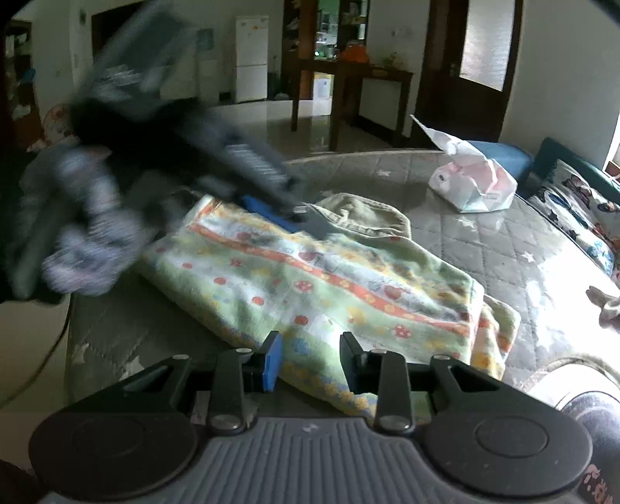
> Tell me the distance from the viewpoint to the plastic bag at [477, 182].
0.336 metres
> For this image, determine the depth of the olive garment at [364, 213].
0.292 metres
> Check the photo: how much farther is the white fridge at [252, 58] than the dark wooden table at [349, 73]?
1.511 metres
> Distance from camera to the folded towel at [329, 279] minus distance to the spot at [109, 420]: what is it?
0.166 metres
